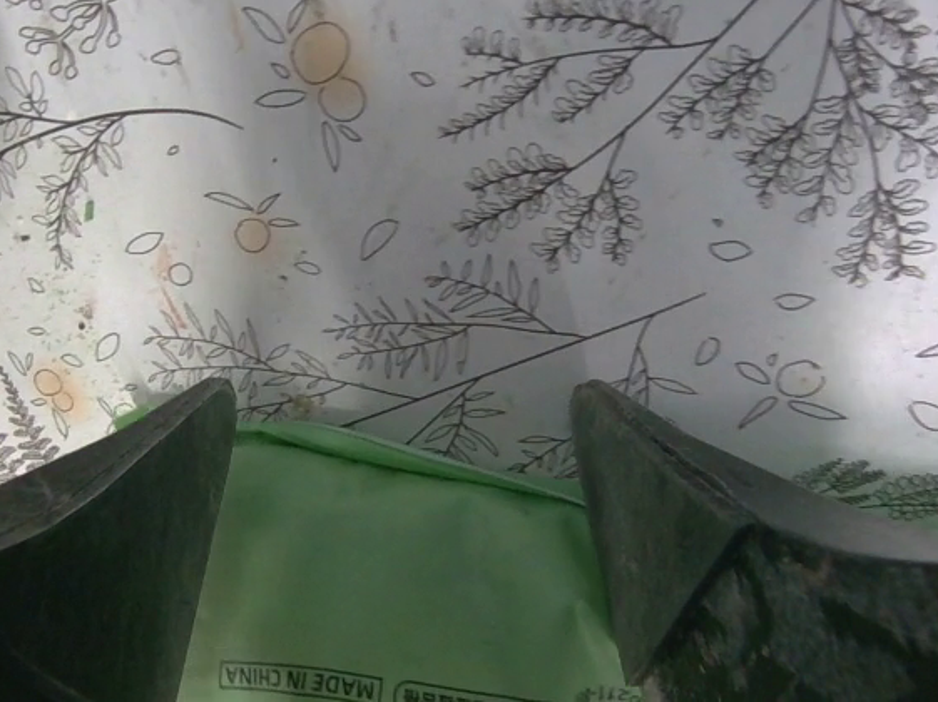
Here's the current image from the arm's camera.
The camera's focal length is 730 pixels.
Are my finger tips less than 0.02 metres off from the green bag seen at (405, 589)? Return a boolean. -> False
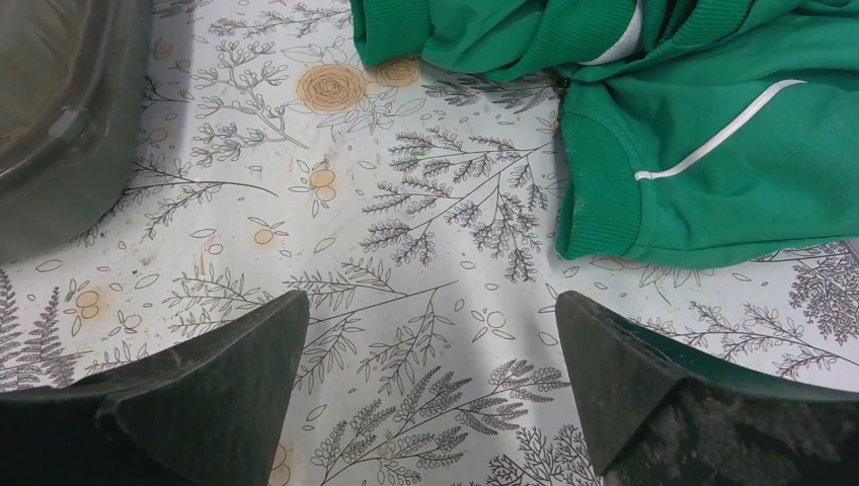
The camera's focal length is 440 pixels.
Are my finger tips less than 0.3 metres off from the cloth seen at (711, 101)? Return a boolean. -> True
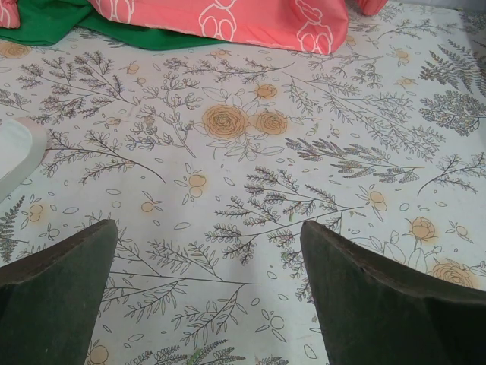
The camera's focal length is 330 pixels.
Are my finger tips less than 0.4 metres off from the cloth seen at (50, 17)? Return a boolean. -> True
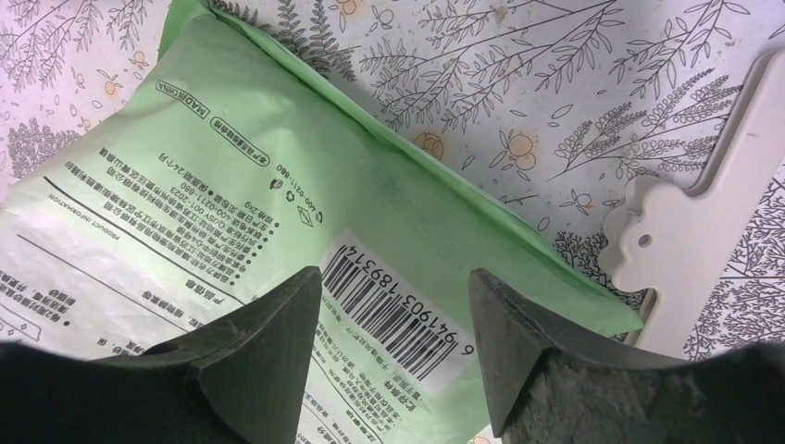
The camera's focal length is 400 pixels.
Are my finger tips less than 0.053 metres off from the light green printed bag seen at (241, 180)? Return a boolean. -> False
